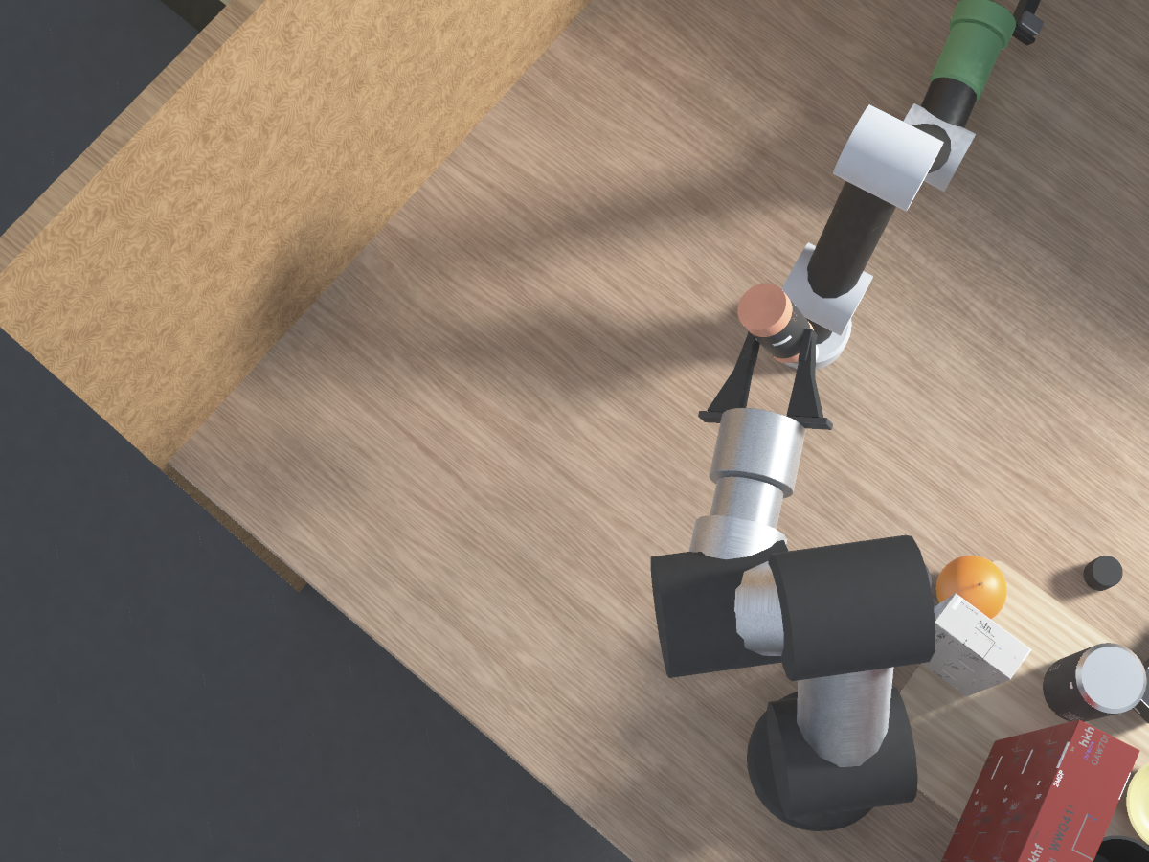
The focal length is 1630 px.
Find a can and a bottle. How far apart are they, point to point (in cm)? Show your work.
Can: pixel (1094, 683), depth ≈ 151.8 cm
Bottle: pixel (774, 322), depth ≈ 141.0 cm
Gap across the image ≈ 45.5 cm
Depth gap = 151.8 - 141.0 = 10.8 cm
Straight-line distance = √(gap across the image² + depth gap²) = √(45.5² + 10.8²) = 46.8 cm
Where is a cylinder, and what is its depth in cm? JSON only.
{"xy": [1103, 573], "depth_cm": 164.1}
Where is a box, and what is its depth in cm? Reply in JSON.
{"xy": [972, 648], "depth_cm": 147.3}
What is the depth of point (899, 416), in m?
1.711
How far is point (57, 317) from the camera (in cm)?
129.9
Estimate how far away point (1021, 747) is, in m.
1.501
